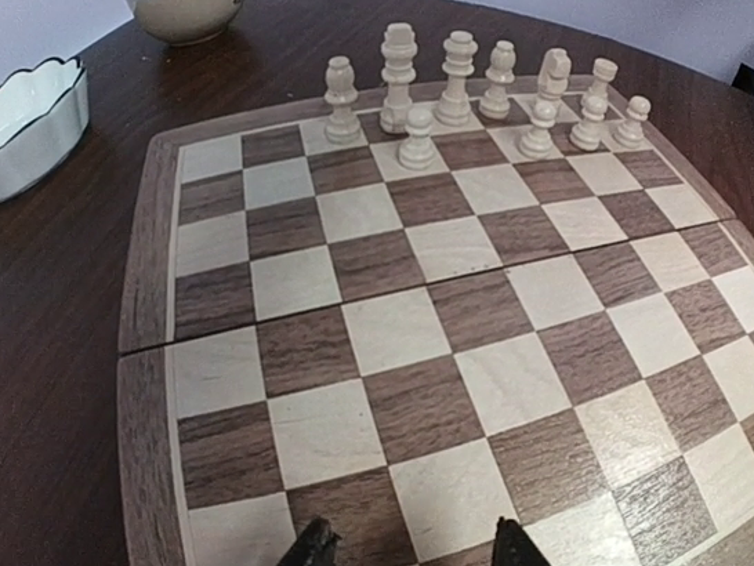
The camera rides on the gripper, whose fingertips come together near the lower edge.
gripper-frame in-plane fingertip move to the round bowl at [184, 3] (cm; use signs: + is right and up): [-18.8, 18.6]
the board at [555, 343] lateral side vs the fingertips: right
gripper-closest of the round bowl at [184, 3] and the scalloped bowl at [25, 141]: scalloped bowl
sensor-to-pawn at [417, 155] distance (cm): 19.8
